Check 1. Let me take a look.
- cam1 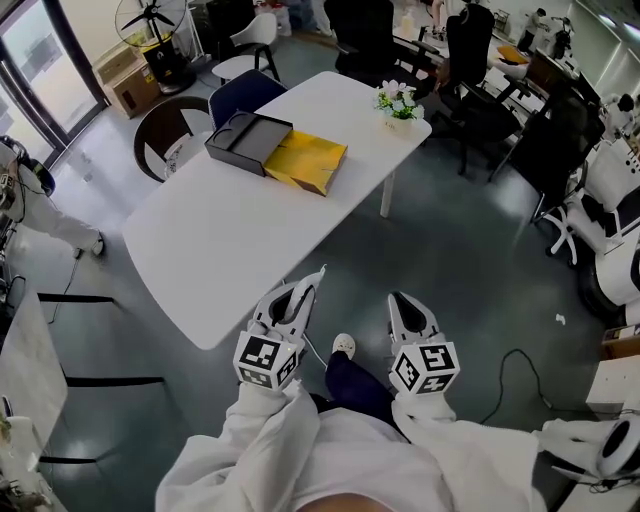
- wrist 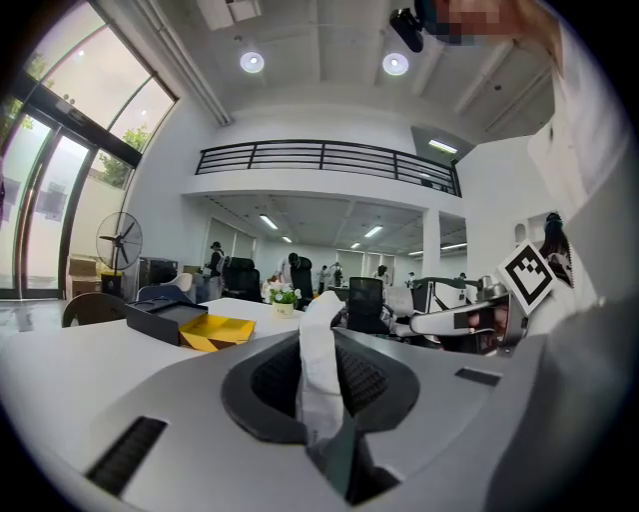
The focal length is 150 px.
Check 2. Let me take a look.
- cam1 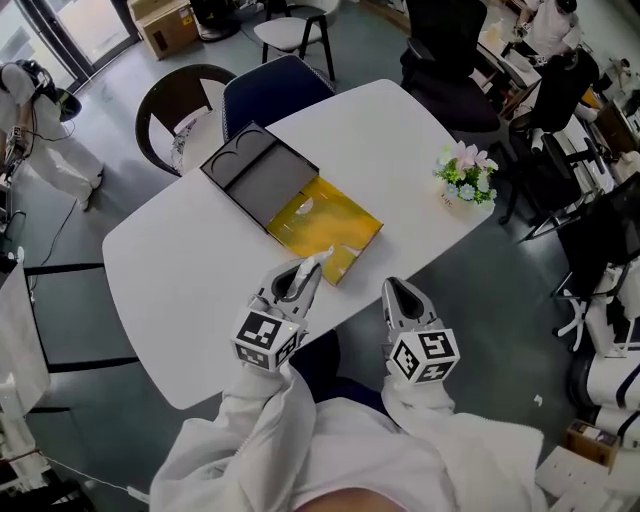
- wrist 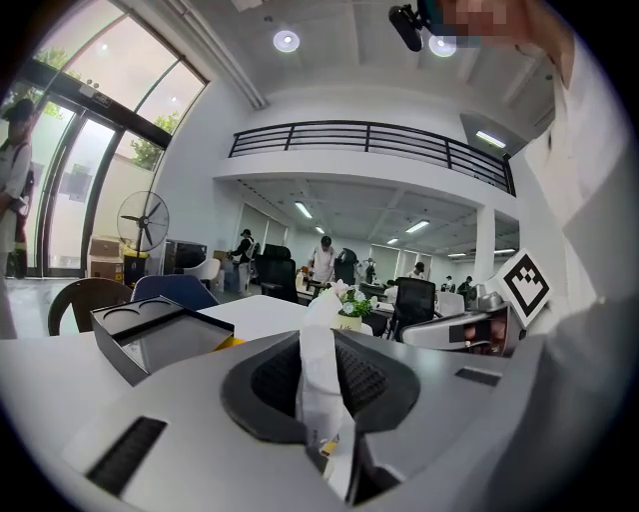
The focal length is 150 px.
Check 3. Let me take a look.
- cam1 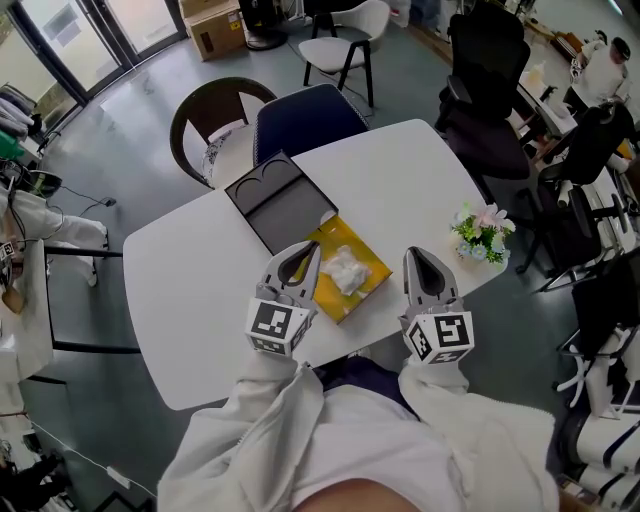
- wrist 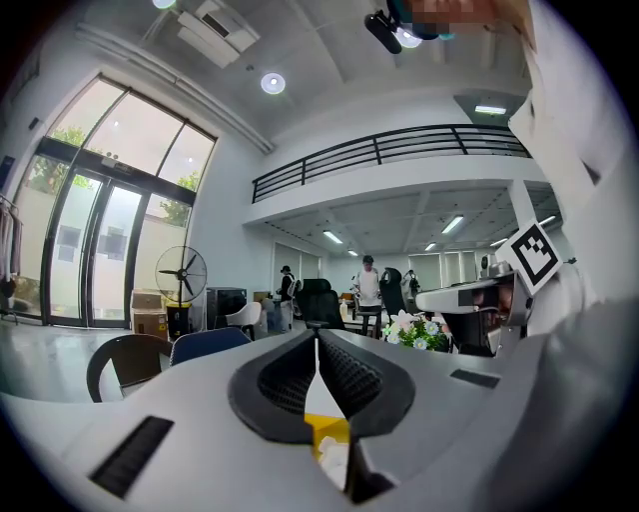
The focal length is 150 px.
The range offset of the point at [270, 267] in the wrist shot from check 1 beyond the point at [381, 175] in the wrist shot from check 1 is 3.1 meters.
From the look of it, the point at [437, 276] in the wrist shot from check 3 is 4.7 meters from the camera.
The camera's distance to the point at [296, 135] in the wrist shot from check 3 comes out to 3.4 meters.
